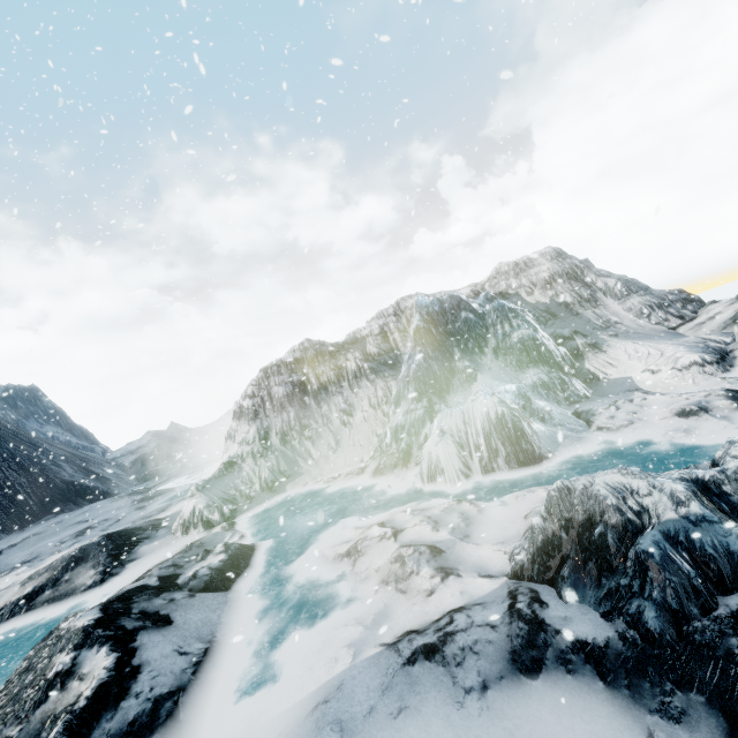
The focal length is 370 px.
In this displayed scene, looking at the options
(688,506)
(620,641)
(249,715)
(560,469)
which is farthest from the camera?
(560,469)

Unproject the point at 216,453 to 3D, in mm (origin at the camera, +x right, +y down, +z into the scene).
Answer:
(-12707, 7049, 30688)

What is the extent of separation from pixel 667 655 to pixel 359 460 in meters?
10.4

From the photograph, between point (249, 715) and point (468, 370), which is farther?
point (468, 370)

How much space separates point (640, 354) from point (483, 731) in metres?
11.8

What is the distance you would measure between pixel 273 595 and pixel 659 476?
6.25m

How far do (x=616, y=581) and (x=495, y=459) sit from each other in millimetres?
4700

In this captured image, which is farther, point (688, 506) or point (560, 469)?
point (560, 469)

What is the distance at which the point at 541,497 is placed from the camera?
6.33 metres

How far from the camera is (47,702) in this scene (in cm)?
458

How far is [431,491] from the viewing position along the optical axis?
8.67 m

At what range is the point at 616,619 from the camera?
3.34 m

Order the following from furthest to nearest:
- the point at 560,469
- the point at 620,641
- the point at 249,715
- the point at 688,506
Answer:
the point at 560,469 > the point at 249,715 > the point at 688,506 > the point at 620,641

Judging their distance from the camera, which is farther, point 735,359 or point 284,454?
point 284,454

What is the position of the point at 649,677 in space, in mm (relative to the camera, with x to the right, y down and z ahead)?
(2204, 2421, 2896)

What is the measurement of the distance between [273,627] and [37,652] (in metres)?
3.56

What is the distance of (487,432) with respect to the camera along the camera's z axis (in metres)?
8.60

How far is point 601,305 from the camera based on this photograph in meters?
15.1

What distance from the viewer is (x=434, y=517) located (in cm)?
673

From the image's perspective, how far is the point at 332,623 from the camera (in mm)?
5176

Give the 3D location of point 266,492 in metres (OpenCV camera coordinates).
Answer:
(-3.43, 4.17, 12.41)

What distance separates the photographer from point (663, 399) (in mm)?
8562

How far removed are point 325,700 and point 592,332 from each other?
1406cm
